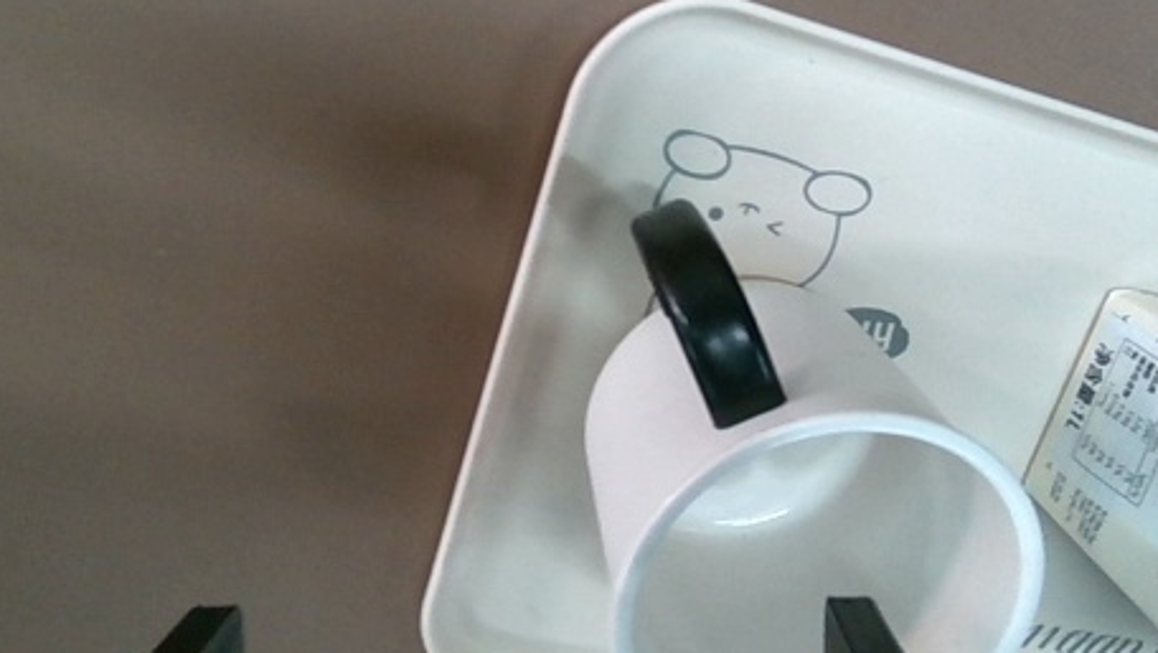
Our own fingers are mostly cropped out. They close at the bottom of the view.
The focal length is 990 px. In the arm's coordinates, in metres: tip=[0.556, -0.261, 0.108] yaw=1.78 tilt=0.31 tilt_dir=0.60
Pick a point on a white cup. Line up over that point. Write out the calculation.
White cup: at (829, 484)
Spot straight below the gripper: (512, 341)
Gap right in the picture ~ 0.091 m
Gap up in the picture ~ -0.057 m
Picture right, in the arm's axes = (cos(yaw), sin(yaw)) = (cos(1.78), sin(1.78)) = (-0.208, 0.978)
Picture up, in the arm's axes = (-sin(yaw), cos(yaw)) = (-0.978, -0.208)
Move = gap right * picture right + gap up * picture up = 0.091 * (-0.208, 0.978) + (-0.057) * (-0.978, -0.208) = (0.037, 0.101) m
Goal = tip + move = (0.556, -0.261) + (0.037, 0.101) = (0.593, -0.160) m
Length of the move = sqrt(0.037**2 + 0.101**2) = 0.108 m
Lined up to begin with (within 0.02 m)? 0.108 >= 0.02, so no
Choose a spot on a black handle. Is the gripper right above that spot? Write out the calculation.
Black handle: at (692, 278)
Spot straight below the gripper: (512, 341)
Gap right in the picture ~ 0.035 m
Gap up in the picture ~ 0.040 m
Picture right, in the arm's axes = (cos(yaw), sin(yaw)) = (cos(1.78), sin(1.78)) = (-0.208, 0.978)
Picture up, in the arm's axes = (-sin(yaw), cos(yaw)) = (-0.978, -0.208)
Move = gap right * picture right + gap up * picture up = 0.035 * (-0.208, 0.978) + 0.040 * (-0.978, -0.208) = (-0.046, 0.026) m
Goal = tip + move = (0.556, -0.261) + (-0.046, 0.026) = (0.510, -0.235) m
Length of the move = sqrt((-0.046)**2 + 0.026**2) = 0.053 m
Lined up (within 0.02 m)? 0.053 >= 0.02, so no
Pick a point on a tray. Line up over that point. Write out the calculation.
Tray: at (968, 209)
Spot straight below the gripper: (512, 341)
Gap right in the picture ~ 0.129 m
Gap up in the picture ~ 0.026 m
Picture right, in the arm's axes = (cos(yaw), sin(yaw)) = (cos(1.78), sin(1.78)) = (-0.208, 0.978)
Picture up, in the arm's axes = (-sin(yaw), cos(yaw)) = (-0.978, -0.208)
Move = gap right * picture right + gap up * picture up = 0.129 * (-0.208, 0.978) + 0.026 * (-0.978, -0.208) = (-0.052, 0.121) m
Goal = tip + move = (0.556, -0.261) + (-0.052, 0.121) = (0.504, -0.140) m
Length of the move = sqrt((-0.052)**2 + 0.121**2) = 0.132 m
Lined up to begin with (within 0.02 m)? 0.132 >= 0.02, so no
